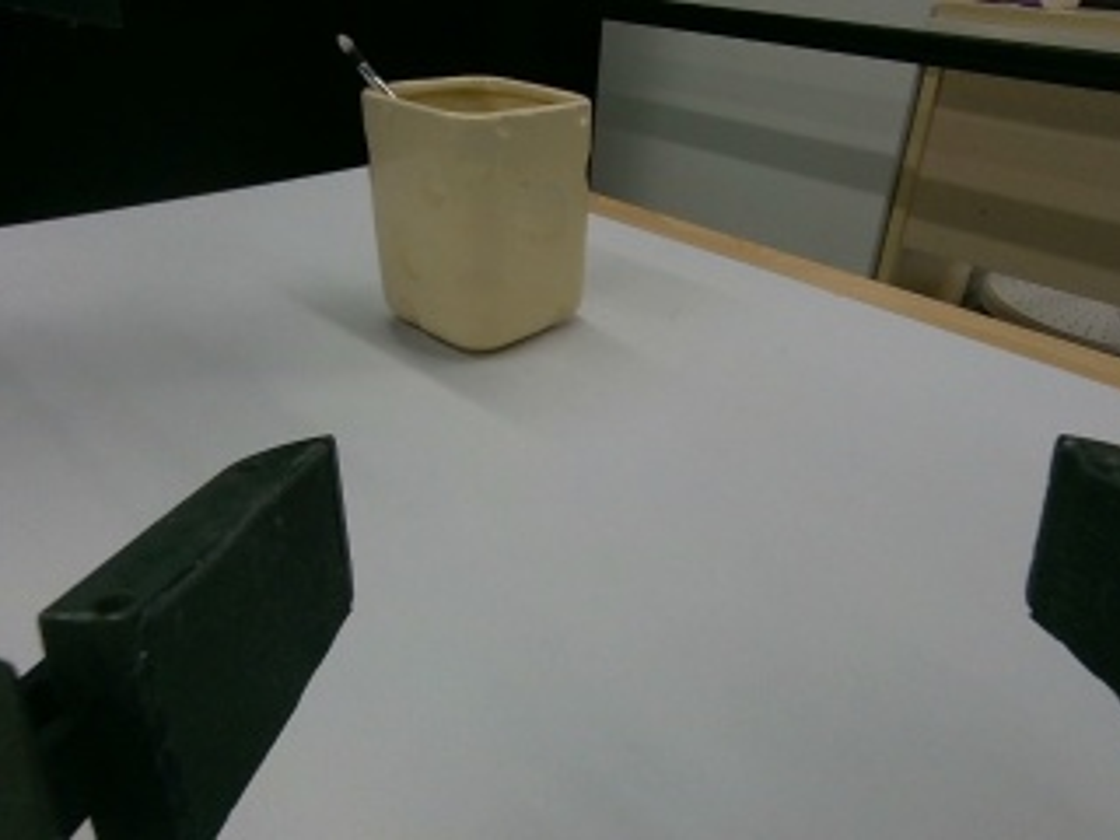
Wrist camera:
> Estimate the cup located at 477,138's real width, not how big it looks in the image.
9.7 cm
